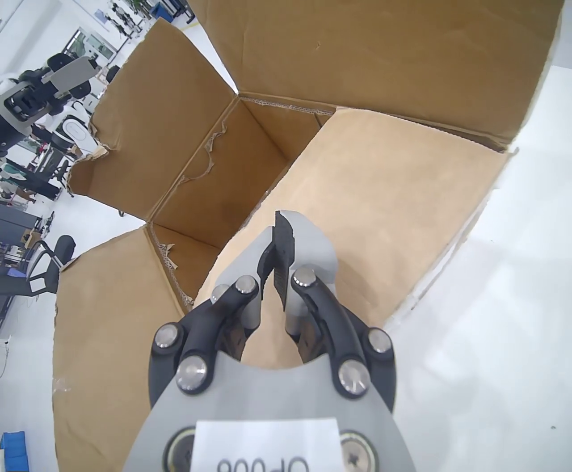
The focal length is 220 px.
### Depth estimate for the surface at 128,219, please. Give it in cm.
Close to 216 cm.

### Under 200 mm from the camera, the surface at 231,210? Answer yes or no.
No.

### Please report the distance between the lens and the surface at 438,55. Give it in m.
Around 0.10 m.

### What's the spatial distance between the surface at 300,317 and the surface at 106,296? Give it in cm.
Around 24 cm.

